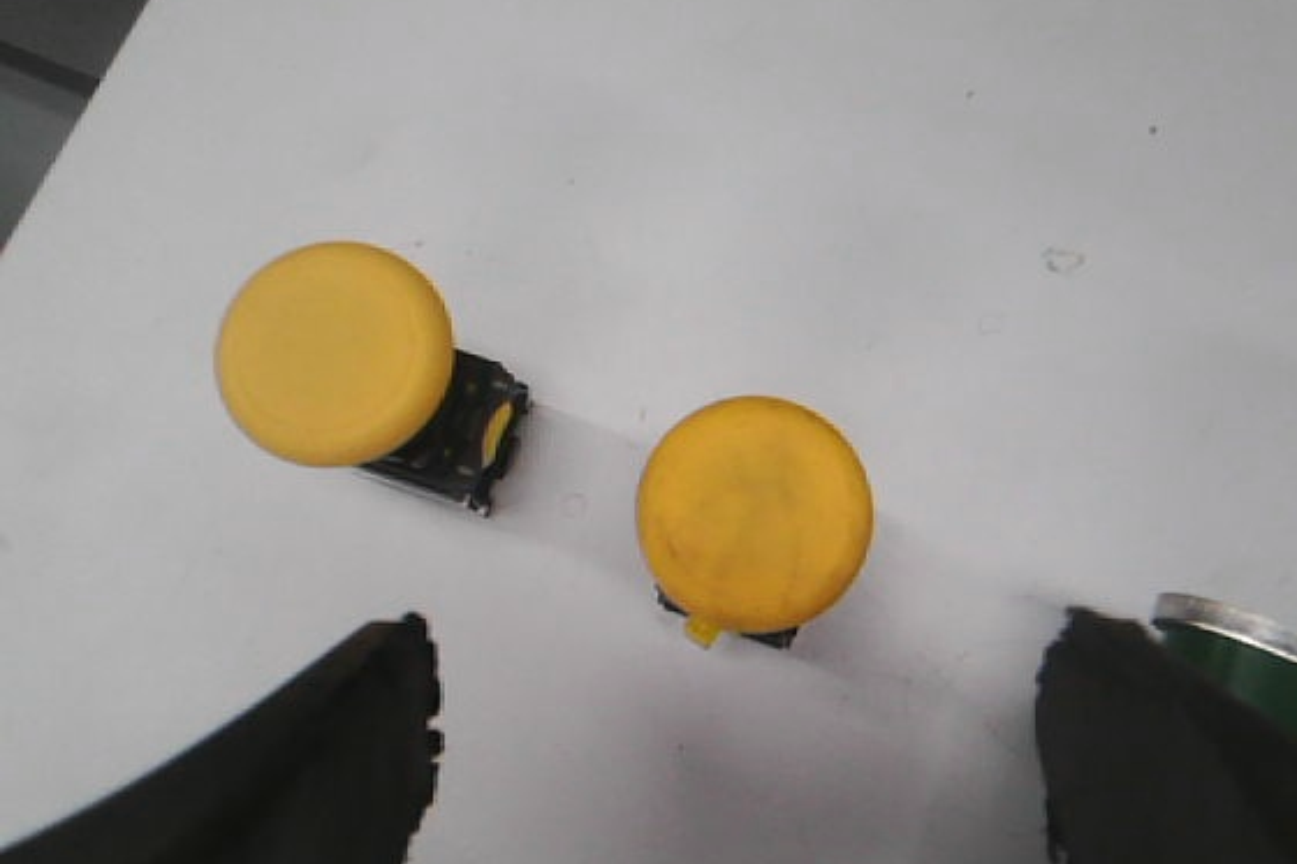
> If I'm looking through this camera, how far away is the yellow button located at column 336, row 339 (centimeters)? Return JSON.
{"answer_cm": 18.7}
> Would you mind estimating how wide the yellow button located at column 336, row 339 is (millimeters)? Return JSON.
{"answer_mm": 38}
